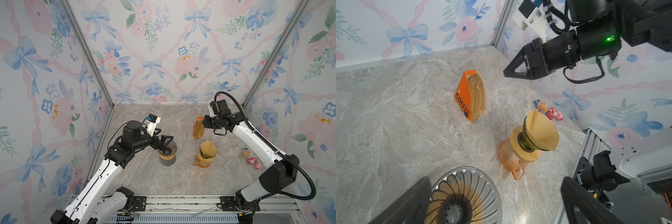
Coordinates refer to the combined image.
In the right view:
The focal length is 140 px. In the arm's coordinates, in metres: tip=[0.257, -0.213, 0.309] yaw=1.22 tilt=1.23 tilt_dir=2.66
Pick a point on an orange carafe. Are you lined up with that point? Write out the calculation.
Orange carafe: at (511, 155)
Spot straight below the gripper: (455, 217)
Error right in the image ≈ 0.141 m
Error up in the image ≈ 0.143 m
Image right, in the arm's axes = (cos(yaw), sin(yaw)) = (cos(1.22), sin(1.22)) = (0.344, 0.939)
Image up, in the arm's axes = (-sin(yaw), cos(yaw)) = (-0.939, 0.344)
Move = error right * image right + error up * image up = 0.141 * (0.344, 0.939) + 0.143 * (-0.939, 0.344) = (-0.086, 0.182) m
Target = tip + move = (0.257, -0.213) + (-0.086, 0.182) = (0.171, -0.031) m
Distance to move = sqrt((-0.086)^2 + 0.182^2) = 0.201 m
Lined up (within 0.02 m)? 0.201 >= 0.02, so no
